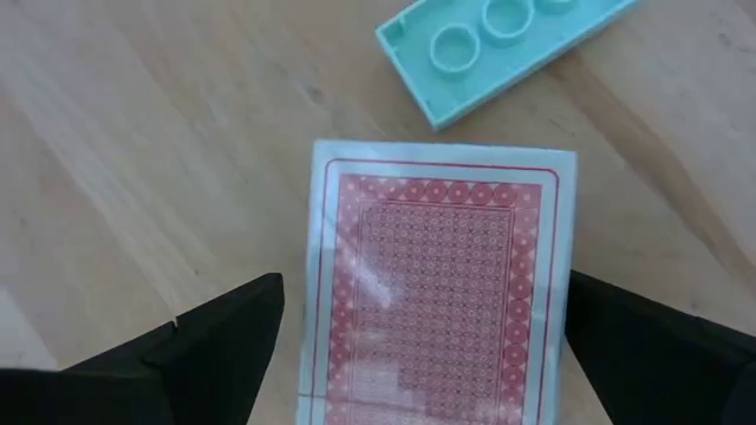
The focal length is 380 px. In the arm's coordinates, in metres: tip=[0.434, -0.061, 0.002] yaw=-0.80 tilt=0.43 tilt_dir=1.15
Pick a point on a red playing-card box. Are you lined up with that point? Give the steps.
Red playing-card box: pixel (442, 217)
Where the gripper would land: (416, 283)
Gap right in the picture ≈ 0.008 m
Gap up in the picture ≈ 0.018 m
Picture right, in the arm's axes = (cos(yaw), sin(yaw)) = (cos(-0.80), sin(-0.80)) = (0.697, -0.717)
Picture up, in the arm's axes = (-sin(yaw), cos(yaw)) = (0.717, 0.697)
Move = gap right · picture right + gap up · picture up = 0.008 · (0.697, -0.717) + 0.018 · (0.717, 0.697) = (0.018, 0.007) m
Target = tip + move = (0.434, -0.061) + (0.018, 0.007) = (0.452, -0.054) m
Length of the move = √(0.018² + 0.007²) = 0.019 m
Lined up (within 0.02 m)? 0.019 < 0.02, so yes
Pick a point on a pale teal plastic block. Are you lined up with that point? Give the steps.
Pale teal plastic block: pixel (466, 46)
Where the gripper would land: (416, 283)
Gap right in the picture ≈ 0.014 m
Gap up in the picture ≈ 0.063 m
Picture right, in the arm's axes = (cos(yaw), sin(yaw)) = (cos(-0.80), sin(-0.80)) = (0.697, -0.717)
Picture up, in the arm's axes = (-sin(yaw), cos(yaw)) = (0.717, 0.697)
Move = gap right · picture right + gap up · picture up = 0.014 · (0.697, -0.717) + 0.063 · (0.717, 0.697) = (0.055, 0.034) m
Target = tip + move = (0.434, -0.061) + (0.055, 0.034) = (0.489, -0.027) m
Length of the move = √(0.055² + 0.034²) = 0.065 m
Lined up (within 0.02 m)? 0.065 ≥ 0.02, so no
